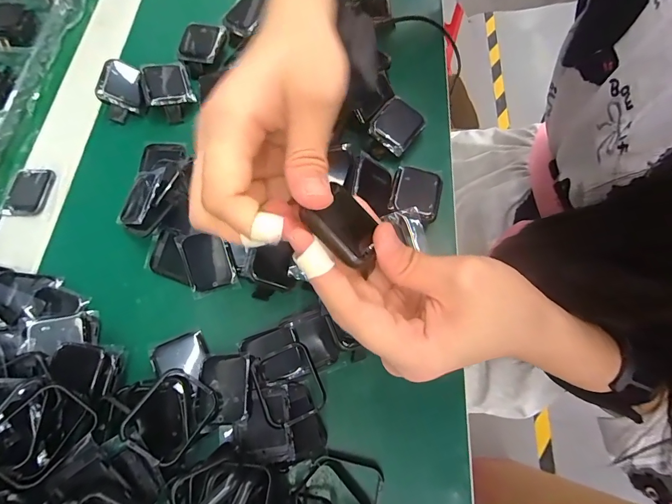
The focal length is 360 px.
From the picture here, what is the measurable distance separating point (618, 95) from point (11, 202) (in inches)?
16.61

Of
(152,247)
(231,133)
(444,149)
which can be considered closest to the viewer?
(231,133)

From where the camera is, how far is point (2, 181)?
28.4 cm

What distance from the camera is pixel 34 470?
180mm

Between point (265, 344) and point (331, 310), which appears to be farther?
point (265, 344)

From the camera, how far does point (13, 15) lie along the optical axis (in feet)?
1.06

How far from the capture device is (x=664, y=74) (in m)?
0.19

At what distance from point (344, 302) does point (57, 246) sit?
23.2cm

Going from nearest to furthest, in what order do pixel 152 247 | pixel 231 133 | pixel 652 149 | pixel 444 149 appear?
1. pixel 231 133
2. pixel 652 149
3. pixel 152 247
4. pixel 444 149

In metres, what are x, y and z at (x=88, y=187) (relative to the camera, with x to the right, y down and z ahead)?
(-0.192, -0.050, 0.277)

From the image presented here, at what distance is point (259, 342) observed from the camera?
0.761ft

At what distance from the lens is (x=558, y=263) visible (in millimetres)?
232

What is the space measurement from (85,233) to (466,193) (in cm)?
38.3

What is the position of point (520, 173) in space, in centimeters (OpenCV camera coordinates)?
(20.5, -8.7, 39.6)

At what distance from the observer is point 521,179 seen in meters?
0.39

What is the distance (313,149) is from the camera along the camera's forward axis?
16.0 cm

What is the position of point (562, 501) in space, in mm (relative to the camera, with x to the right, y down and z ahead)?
(362, 400, 569)

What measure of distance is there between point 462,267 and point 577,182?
180 mm

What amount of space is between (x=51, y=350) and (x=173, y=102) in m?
0.20

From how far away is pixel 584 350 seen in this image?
7.39 inches

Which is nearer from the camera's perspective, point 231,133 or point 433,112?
point 231,133

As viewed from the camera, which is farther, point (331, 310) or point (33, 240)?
point (33, 240)

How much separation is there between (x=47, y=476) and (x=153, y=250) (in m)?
0.14
